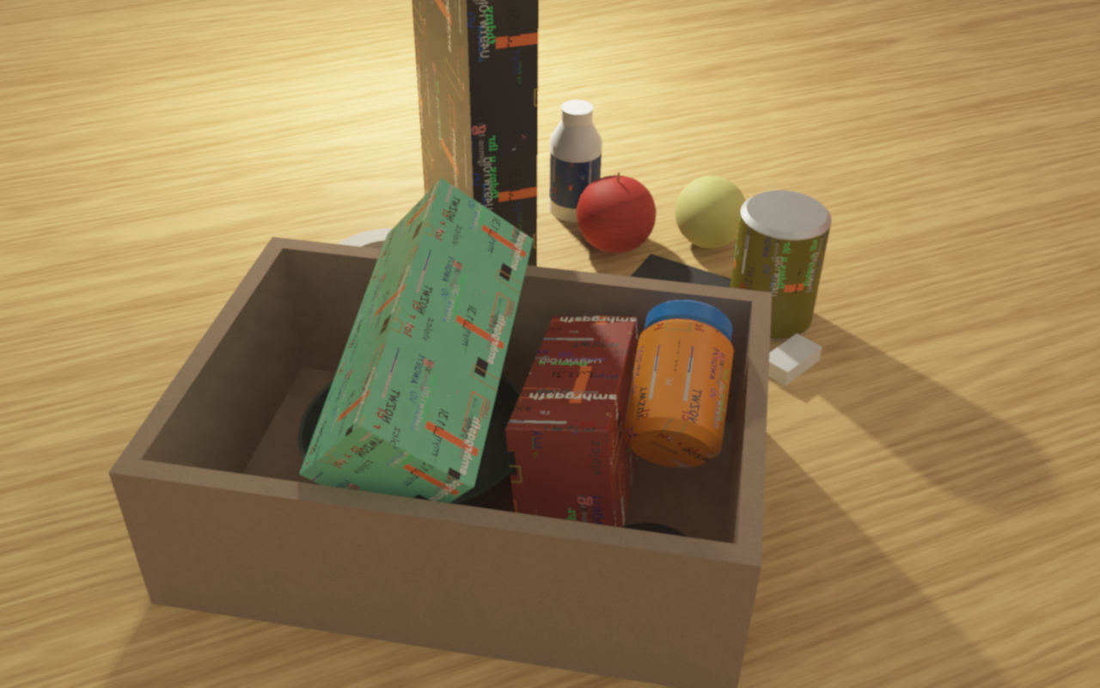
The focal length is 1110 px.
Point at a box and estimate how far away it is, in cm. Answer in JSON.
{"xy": [576, 423], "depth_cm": 67.1}
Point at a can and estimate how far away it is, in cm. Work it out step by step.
Pixel: (782, 255)
Edge pixels: (734, 256), (821, 273)
Apparent size = sqrt((821 - 734)^2 + (273 - 256)^2) = 89 px
True size: about 7.2 cm
Depth = focal length * true size / apparent size = 1110 * 7.2 / 89 = 89.8 cm
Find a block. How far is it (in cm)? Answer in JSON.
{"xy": [792, 359], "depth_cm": 91.3}
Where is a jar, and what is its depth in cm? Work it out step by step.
Pixel: (680, 384)
Edge pixels: (669, 465), (689, 300)
Apparent size = sqrt((689 - 669)^2 + (465 - 300)^2) = 166 px
True size: about 11.0 cm
Depth = focal length * true size / apparent size = 1110 * 11.0 / 166 = 73.6 cm
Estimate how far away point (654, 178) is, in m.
1.172
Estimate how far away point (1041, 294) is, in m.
1.015
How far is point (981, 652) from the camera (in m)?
0.705
